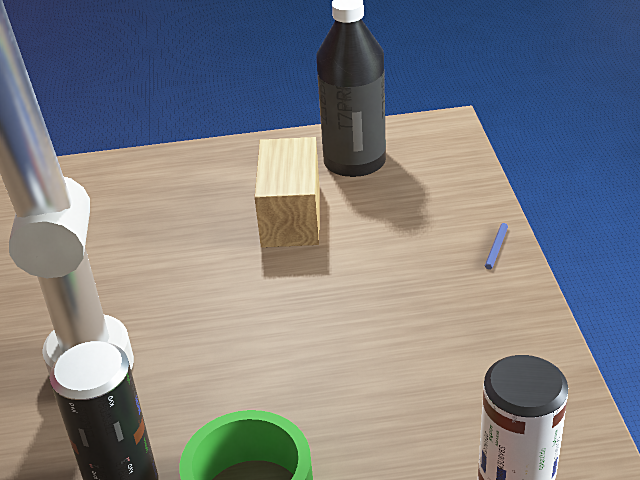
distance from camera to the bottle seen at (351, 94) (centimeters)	98.6
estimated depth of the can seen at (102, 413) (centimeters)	66.5
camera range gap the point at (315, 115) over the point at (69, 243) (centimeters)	158.4
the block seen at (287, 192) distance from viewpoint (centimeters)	93.1
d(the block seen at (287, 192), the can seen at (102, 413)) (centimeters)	33.1
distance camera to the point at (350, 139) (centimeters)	102.0
